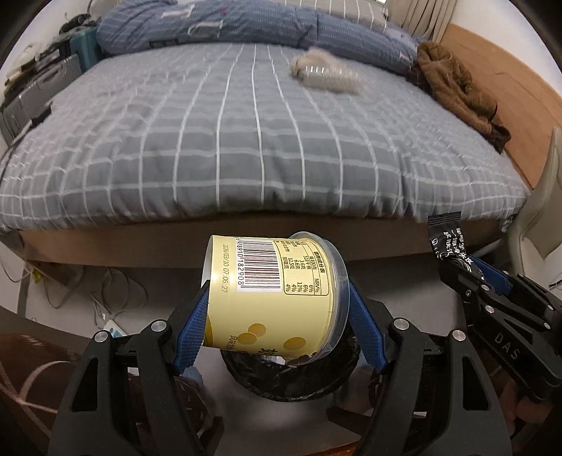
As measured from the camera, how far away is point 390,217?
0.979 feet

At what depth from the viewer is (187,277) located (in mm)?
650

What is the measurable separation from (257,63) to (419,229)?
56.7 cm

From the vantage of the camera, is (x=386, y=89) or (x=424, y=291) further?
(x=424, y=291)

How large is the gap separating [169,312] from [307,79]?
72.0cm

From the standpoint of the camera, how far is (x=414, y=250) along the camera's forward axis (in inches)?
19.25

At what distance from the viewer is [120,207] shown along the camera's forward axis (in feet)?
0.693

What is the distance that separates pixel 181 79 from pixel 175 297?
0.606 metres

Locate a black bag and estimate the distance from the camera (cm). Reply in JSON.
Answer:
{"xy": [292, 379], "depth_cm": 38.4}

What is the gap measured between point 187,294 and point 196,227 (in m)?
0.426

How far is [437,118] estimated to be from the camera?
0.456 meters

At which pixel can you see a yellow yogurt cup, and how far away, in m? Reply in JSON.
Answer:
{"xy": [270, 291], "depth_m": 0.094}

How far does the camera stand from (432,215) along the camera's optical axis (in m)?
0.141

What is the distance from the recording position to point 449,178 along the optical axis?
0.293 metres

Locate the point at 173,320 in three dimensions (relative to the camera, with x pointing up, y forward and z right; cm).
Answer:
(-3.7, 7.6, -4.4)

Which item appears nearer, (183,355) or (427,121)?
(183,355)

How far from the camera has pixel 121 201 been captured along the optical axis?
0.682ft

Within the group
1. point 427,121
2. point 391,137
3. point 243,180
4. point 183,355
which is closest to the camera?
point 183,355

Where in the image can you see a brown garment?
(457, 88)

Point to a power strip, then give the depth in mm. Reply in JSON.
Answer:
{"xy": [112, 330], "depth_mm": 483}

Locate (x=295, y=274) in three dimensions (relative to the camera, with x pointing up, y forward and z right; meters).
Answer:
(-0.021, 0.100, 0.008)

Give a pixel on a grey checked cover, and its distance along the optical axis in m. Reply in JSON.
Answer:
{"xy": [246, 140], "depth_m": 0.230}

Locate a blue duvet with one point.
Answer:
(211, 25)
